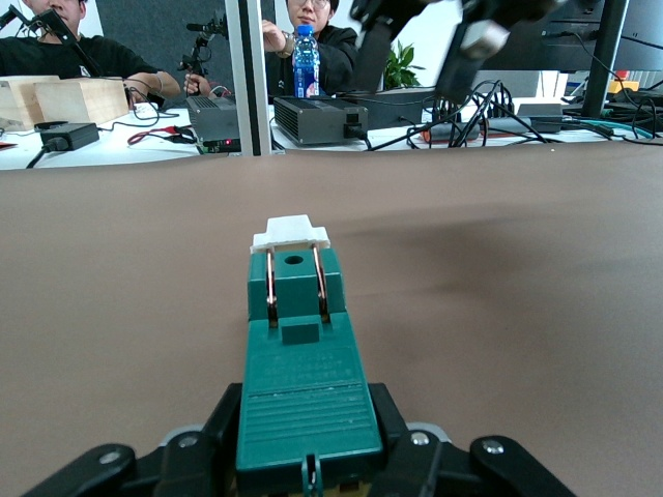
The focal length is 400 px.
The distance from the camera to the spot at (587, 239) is 306mm.
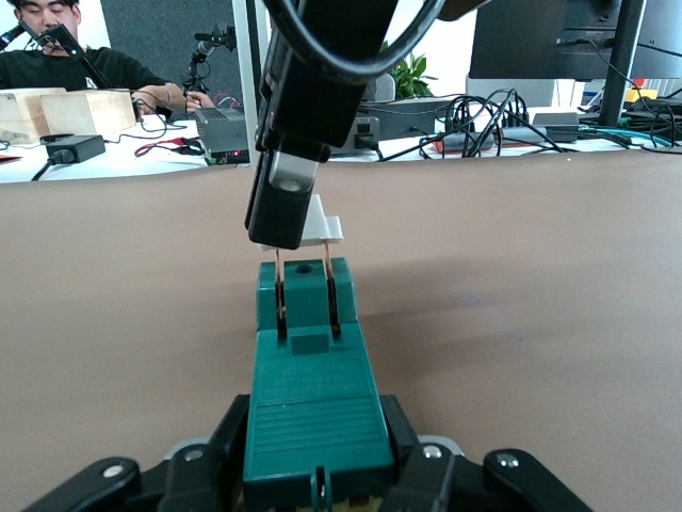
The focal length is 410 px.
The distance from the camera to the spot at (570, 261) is 287mm.
